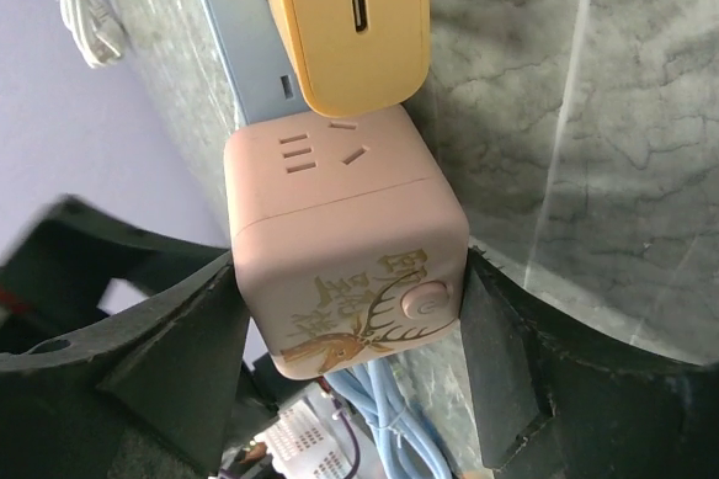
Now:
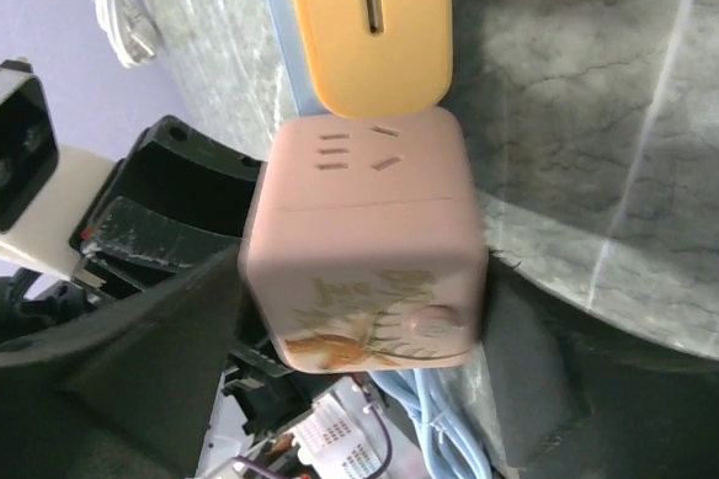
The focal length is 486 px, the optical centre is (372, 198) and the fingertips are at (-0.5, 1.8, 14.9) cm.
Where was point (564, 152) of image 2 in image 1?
[490, 154]
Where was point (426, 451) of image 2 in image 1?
[384, 456]
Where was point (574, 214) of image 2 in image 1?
[504, 217]
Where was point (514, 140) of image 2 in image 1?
[446, 143]
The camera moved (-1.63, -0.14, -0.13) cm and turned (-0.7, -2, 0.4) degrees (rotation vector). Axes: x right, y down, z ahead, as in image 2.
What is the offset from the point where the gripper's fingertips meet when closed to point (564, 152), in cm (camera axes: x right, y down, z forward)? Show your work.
Match in image 1: (490, 154)
Lens distortion: small
Corrected for the turn = (490, 154) rotated by (0.7, 2, -0.4) degrees = (508, 147)
Shift in x = 508 − 564 = -56 px
Pixels from centre = 508 − 372 = 136 px
Depth = (focal length × move right − pixels from centre × move ahead) / shift = (486 × (-1.63) − 136 × (-0.13)) / (-56) = (-792.18 − (-17.68)) / (-56) = -774.5 / (-56) = 13.8 cm
Right of the camera = (x − centre x) × depth / focal length = (564 − 372) × 13.8 / 486 = 5.5 cm
Down from the camera = (y − centre y) × depth / focal length = (152 − 198) × 13.8 / 486 = -1.3 cm
From the fingertips = (right, down, depth) − fingertips = (5.5, -1.3, 13.8) − (-0.5, 1.8, 14.9) = (6.0, -3.1, -1.1) cm
Between the fingers? no
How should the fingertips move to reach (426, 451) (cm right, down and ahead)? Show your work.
Match in image 1: (384, 456)
Lens distortion: small
Corrected for the turn = (384, 456) rotated by (0.7, 2, -0.4) degrees = (403, 449)
Shift in x = 403 − 426 = -23 px
Pixels from centre = 403 − 372 = 31 px
Depth = (focal length × move right − pixels from centre × move ahead) / shift = (486 × (-1.63) − 31 × (-0.13)) / (-23) = (-792.18 − (-4.03)) / (-23) = -788.15 / (-23) = 34.3 cm
Right of the camera = (x − centre x) × depth / focal length = (426 − 372) × 34.3 / 486 = 3.8 cm
Down from the camera = (y − centre y) × depth / focal length = (451 − 198) × 34.3 / 486 = 17.9 cm
From the fingertips = (right, down, depth) − fingertips = (3.8, 17.9, 34.3) − (-0.5, 1.8, 14.9) = (4.3, 16.1, 19.4) cm
Between the fingers? no
